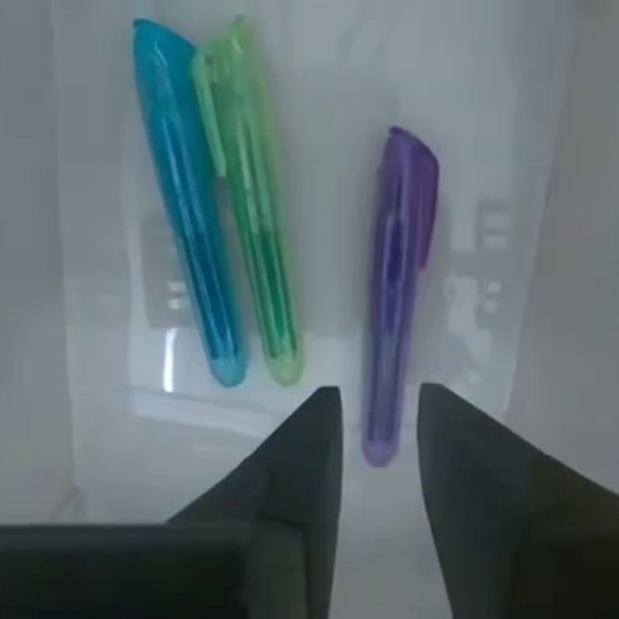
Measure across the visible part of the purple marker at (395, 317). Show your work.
Real size: about 9.3 cm
Opposite edges: (382, 465), (412, 135)
Size in the image = sqrt((412 - 382)^2 + (465 - 135)^2) = 331 px
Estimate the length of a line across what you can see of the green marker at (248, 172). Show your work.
Real size: about 9.1 cm
Opposite edges: (221, 35), (291, 384)
Size in the image = sqrt((291 - 221)^2 + (384 - 35)^2) = 356 px
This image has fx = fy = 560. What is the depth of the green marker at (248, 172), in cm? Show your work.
Distance from the camera = focal length * real size / size in the image = 560 * 9.1 / 356 = 14.3 cm
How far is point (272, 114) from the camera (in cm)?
13.8
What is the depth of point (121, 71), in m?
0.135
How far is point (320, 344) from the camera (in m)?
0.156
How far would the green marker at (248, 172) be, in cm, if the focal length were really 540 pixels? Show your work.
Distance from the camera = focal length * real size / size in the image = 540 * 9.1 / 356 = 13.8 cm
